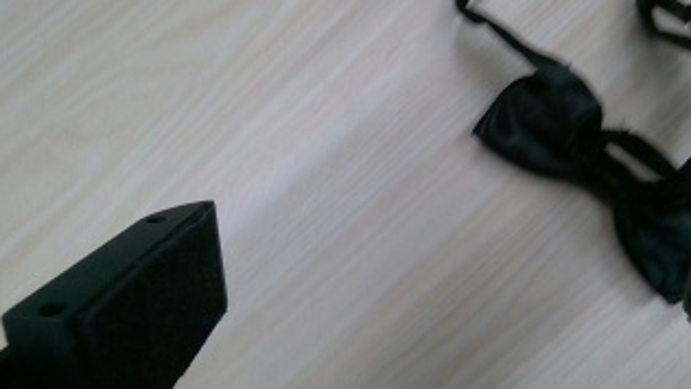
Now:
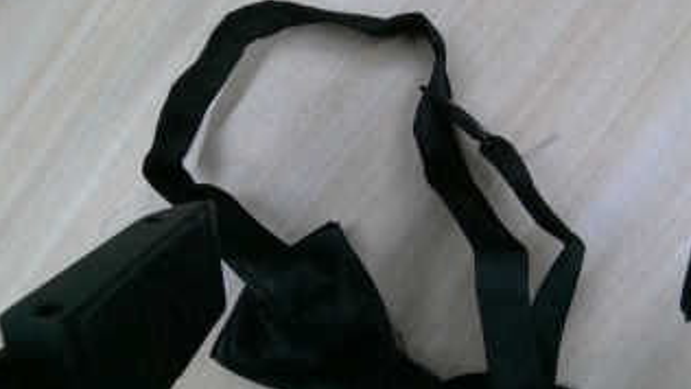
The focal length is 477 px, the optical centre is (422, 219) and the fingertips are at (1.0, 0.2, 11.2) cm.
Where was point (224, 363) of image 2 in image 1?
[483, 137]
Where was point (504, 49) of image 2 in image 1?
out of view
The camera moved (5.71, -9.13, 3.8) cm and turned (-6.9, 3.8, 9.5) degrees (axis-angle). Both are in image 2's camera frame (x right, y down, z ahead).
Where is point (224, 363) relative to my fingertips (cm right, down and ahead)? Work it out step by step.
In image 1: (483, 137)
Lens distortion: small
Without the rotation = (483, 137) rotated by (6.9, -3.8, -9.5) degrees = (433, 71)
Shift in y = 71 - 363 = -292 px
Pixels from centre = 71 - 219 = -148 px
Depth = (focal length * move down - pixels from centre * move ahead) / shift = (477 * (-9.13) - (-148) * 3.8) / (-292) = (-4355.01 - (-562.4)) / (-292) = -3792.61 / (-292) = 13.0 cm
Right of the camera = (x - centre x) * depth / focal length = (224 - 422) * 13.0 / 477 = -5.4 cm
Down from the camera = (y - centre y) * depth / focal length = (363 - 219) * 13.0 / 477 = 3.9 cm
From the fingertips = (right, down, depth) - fingertips = (-5.4, 3.9, 13.0) - (1.0, 0.2, 11.2) = (-6.4, 3.7, 1.8) cm
Between the fingers? no
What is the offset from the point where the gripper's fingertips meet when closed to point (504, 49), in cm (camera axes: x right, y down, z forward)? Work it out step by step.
In image 1: out of view, so can't triangulate
Depth by eye ≈ 13.9 cm
Right of the camera = (x - centre x) * depth / focal length = (504 - 422) * 13.9 / 477 = 2.4 cm
Down from the camera = (y - centre y) * depth / focal length = (49 - 219) * 13.9 / 477 = -5.0 cm
From the fingertips = (right, down, depth) - fingertips = (2.4, -5.0, 13.9) - (1.0, 0.2, 11.2) = (1.4, -5.2, 2.7) cm
Between the fingers? no
